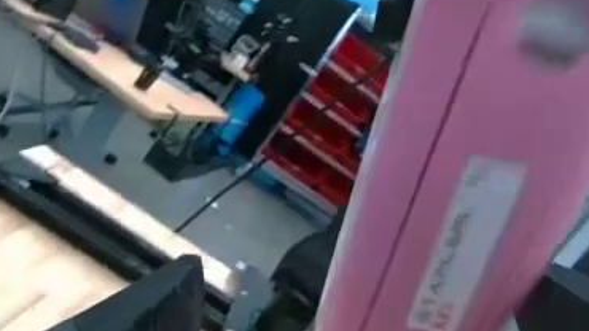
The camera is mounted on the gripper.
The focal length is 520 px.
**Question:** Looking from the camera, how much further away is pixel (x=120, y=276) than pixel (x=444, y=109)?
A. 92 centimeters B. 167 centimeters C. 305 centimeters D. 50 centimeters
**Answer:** D

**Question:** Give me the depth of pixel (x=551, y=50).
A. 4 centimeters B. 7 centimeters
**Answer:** B

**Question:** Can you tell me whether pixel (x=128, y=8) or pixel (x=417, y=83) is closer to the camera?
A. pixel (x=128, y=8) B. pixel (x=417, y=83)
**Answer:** B

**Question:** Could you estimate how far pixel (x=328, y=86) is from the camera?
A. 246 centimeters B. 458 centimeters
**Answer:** B

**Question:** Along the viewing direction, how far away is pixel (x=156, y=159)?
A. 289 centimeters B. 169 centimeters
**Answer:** B

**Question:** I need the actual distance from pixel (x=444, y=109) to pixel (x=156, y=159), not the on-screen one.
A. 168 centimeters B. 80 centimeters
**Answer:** A

